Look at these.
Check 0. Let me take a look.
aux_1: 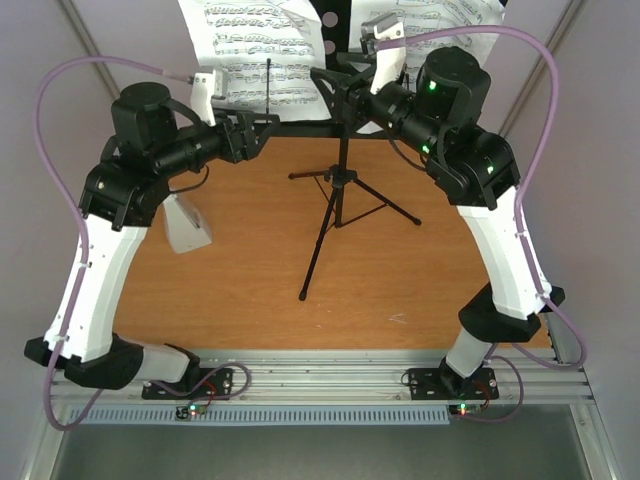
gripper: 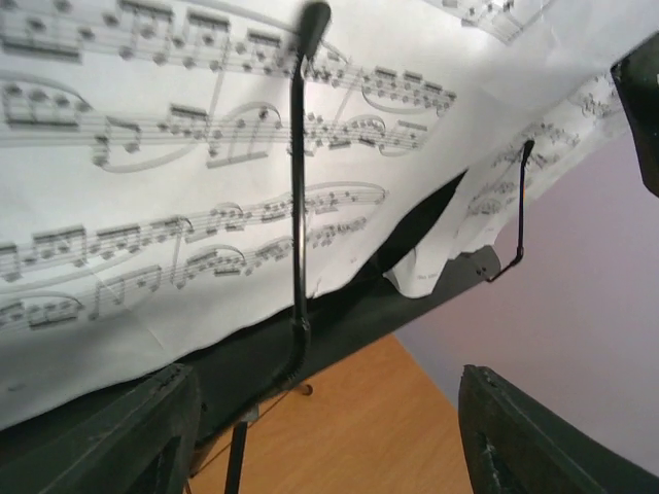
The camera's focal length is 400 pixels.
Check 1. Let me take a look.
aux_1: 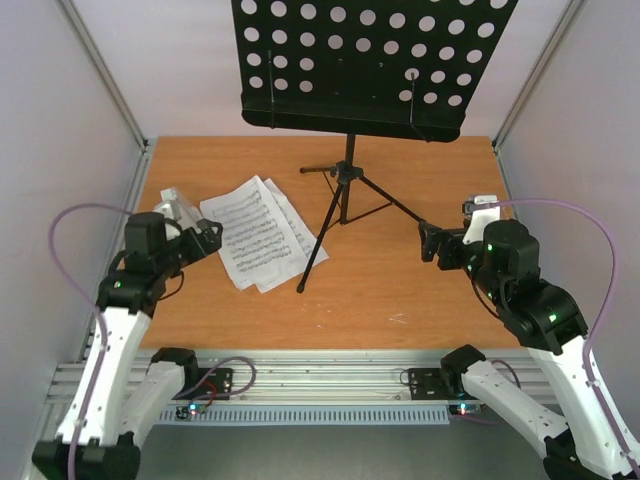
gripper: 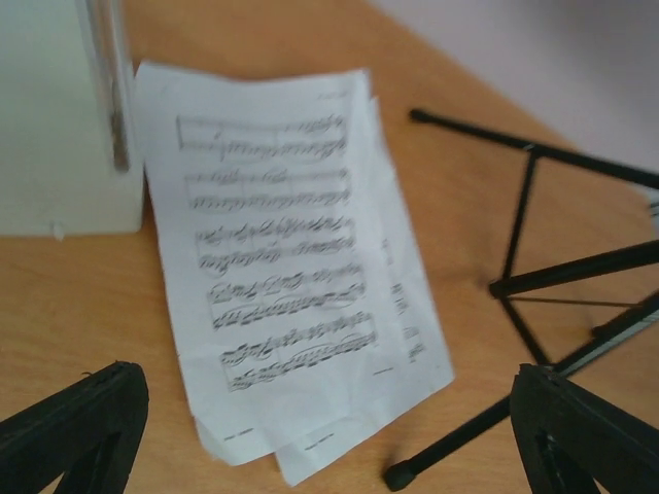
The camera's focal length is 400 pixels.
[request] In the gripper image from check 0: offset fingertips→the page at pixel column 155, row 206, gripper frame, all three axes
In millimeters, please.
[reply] It needs 42 millimetres left, 38 millimetres up and 20 millimetres forward.
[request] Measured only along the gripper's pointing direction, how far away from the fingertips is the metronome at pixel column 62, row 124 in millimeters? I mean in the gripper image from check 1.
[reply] It's 111 millimetres.
